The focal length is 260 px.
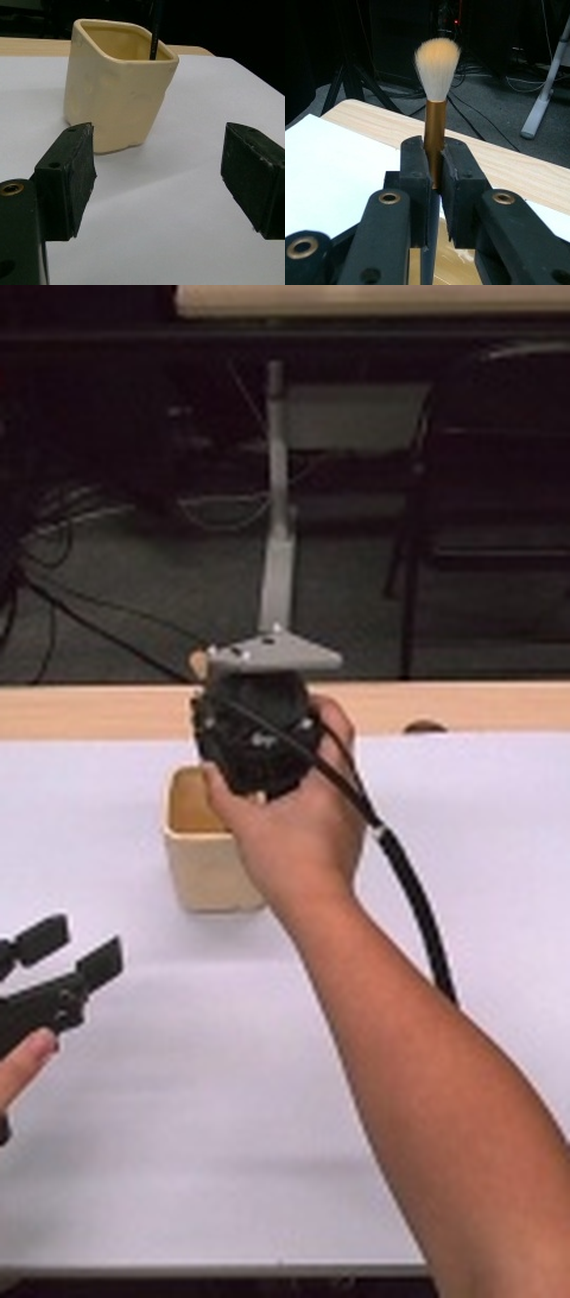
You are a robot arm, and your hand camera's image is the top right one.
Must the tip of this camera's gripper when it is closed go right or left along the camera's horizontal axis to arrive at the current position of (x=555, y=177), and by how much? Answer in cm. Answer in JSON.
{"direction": "right", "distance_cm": 18.8}

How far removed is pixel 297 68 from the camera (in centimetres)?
127.8

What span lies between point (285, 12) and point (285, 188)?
3.753 ft

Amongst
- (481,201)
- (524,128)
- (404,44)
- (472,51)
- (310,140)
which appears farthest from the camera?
(472,51)

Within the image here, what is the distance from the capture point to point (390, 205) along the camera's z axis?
66mm

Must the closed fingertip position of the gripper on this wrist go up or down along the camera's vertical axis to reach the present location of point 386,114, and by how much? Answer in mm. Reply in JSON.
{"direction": "up", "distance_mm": 62}

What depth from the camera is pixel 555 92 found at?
1.719m

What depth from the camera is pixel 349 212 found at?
327mm

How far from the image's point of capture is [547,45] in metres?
1.667

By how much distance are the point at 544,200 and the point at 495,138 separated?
1058mm

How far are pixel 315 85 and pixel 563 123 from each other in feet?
4.715

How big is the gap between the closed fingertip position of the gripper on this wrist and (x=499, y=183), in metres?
0.296

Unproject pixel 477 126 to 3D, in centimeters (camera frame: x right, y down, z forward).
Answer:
(28.2, -9.0, 148.0)

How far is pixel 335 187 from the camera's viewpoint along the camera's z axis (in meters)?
0.357

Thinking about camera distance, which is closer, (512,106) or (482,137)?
(482,137)

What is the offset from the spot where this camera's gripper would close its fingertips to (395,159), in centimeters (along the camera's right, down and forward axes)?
(-5.0, 2.0, 28.3)

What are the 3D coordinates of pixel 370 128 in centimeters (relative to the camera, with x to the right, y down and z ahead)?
(-10.7, -2.6, 48.2)

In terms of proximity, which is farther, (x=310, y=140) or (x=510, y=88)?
(x=510, y=88)

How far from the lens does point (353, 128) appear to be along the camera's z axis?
1.580 feet

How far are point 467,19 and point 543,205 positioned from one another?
5.685ft

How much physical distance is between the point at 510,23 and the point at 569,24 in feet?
1.052

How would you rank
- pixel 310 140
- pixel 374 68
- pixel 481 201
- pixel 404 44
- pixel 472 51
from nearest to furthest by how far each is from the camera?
pixel 481 201, pixel 310 140, pixel 404 44, pixel 374 68, pixel 472 51

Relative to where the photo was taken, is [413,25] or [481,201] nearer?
[481,201]

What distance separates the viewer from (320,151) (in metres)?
0.409

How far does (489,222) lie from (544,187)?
0.352m

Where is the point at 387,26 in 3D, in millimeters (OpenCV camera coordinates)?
(-227, -659, 1451)

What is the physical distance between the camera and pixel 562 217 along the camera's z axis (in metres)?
0.322
